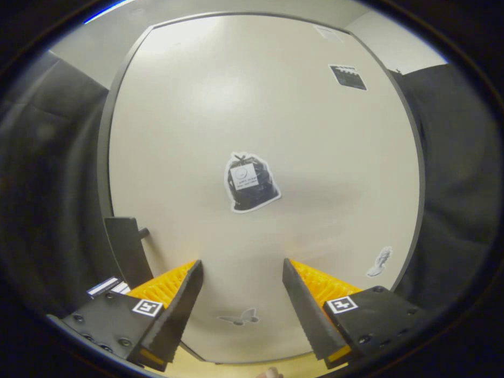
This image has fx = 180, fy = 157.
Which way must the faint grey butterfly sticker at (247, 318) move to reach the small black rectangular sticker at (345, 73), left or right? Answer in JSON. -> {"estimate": "right"}
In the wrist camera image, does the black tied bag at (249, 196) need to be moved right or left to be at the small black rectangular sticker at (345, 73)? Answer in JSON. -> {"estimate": "right"}
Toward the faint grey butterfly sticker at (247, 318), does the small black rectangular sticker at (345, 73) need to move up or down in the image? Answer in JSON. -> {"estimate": "down"}
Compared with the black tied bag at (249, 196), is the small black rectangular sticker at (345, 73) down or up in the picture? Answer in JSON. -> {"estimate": "up"}
